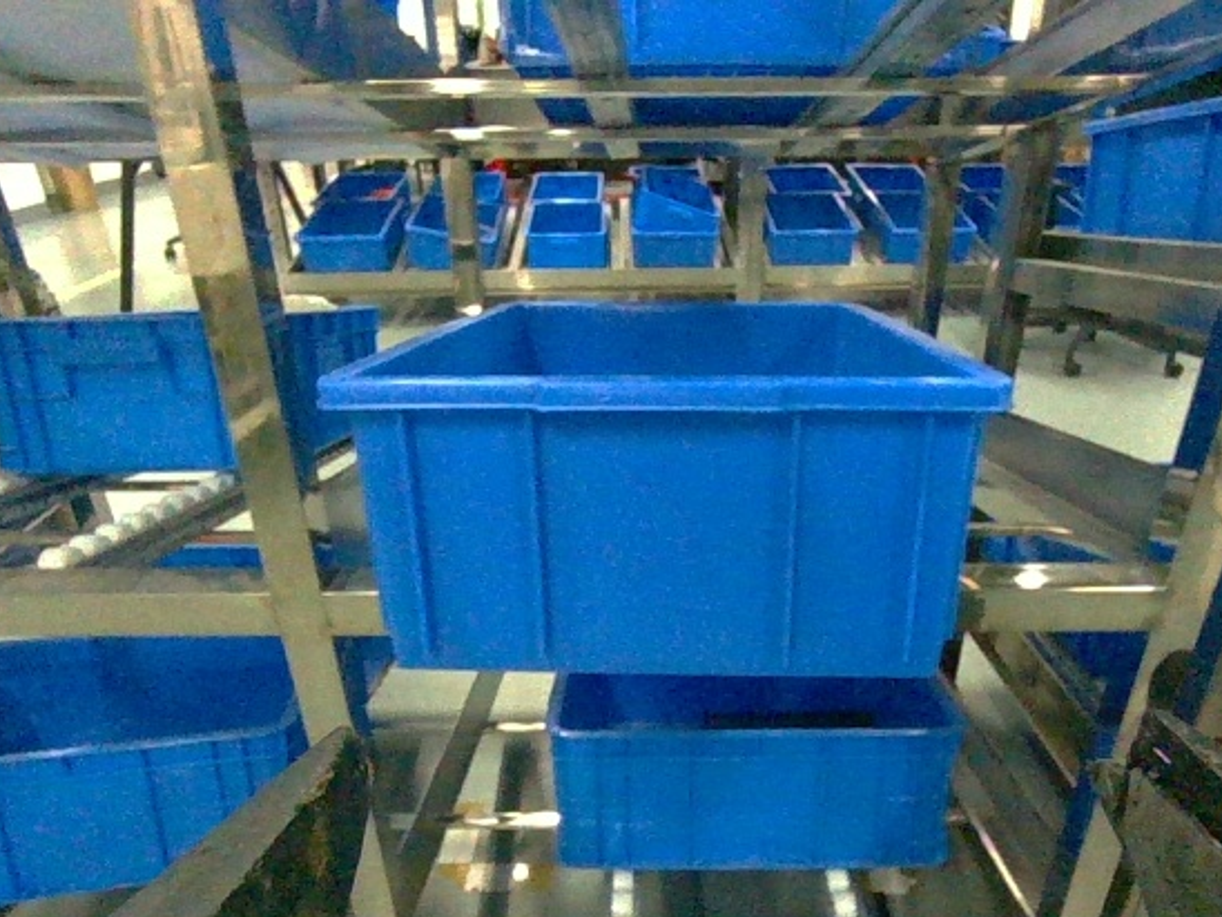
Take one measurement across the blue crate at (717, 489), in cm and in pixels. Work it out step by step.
Real span ~ 31.8 cm
Edges: (366, 489), (971, 489)
Apparent span = 971 - 366 = 605 px
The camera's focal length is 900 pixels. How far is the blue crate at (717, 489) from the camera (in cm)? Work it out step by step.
Depth = focal length * real span / apparent span = 900 * 31.8 / 605 = 47.3 cm
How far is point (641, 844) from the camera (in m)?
0.947
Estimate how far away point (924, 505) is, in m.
0.465
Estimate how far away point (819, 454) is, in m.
0.456
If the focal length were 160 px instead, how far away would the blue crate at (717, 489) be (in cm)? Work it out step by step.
Depth = focal length * real span / apparent span = 160 * 31.8 / 605 = 8.4 cm
